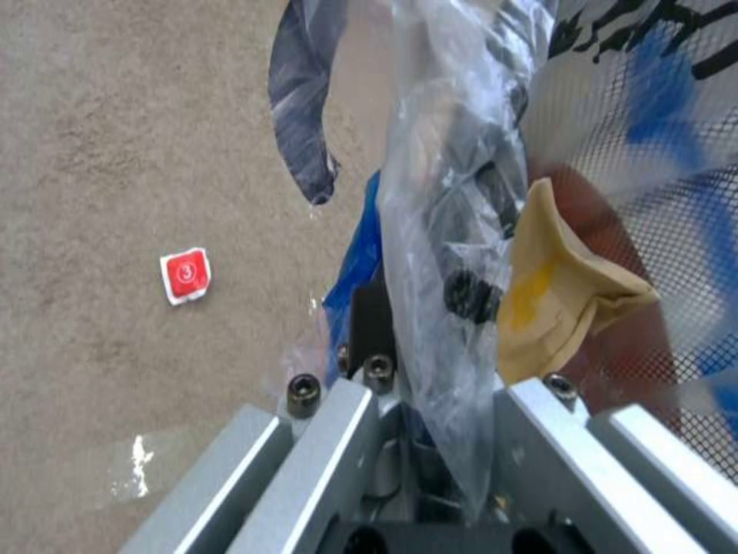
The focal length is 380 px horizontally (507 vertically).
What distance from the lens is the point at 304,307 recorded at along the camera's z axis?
44.3 cm

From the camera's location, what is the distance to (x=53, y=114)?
42.1cm

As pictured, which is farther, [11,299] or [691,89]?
[11,299]

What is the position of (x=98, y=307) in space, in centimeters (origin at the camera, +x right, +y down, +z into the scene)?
(-27.6, 2.4, 37.8)

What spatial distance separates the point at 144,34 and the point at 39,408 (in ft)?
1.177

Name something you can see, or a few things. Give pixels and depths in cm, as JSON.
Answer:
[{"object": "small red packet", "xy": [186, 275], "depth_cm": 40.7}, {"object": "brown paper bag", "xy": [562, 292], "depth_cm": 18.2}]

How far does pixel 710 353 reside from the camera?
0.176 metres

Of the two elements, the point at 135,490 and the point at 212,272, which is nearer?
the point at 135,490

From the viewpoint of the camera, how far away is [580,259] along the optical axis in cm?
17.2

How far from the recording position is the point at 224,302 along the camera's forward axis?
41.7cm

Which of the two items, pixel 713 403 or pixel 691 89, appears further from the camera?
pixel 713 403

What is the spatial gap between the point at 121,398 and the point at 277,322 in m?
0.159

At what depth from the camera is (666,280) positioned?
185mm

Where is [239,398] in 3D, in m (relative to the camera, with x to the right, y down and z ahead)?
(-0.136, 0.097, 0.392)

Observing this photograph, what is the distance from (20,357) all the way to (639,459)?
46.8 cm

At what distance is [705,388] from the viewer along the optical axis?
0.580ft

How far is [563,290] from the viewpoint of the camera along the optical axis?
18.2cm

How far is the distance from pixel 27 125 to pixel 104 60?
0.103m
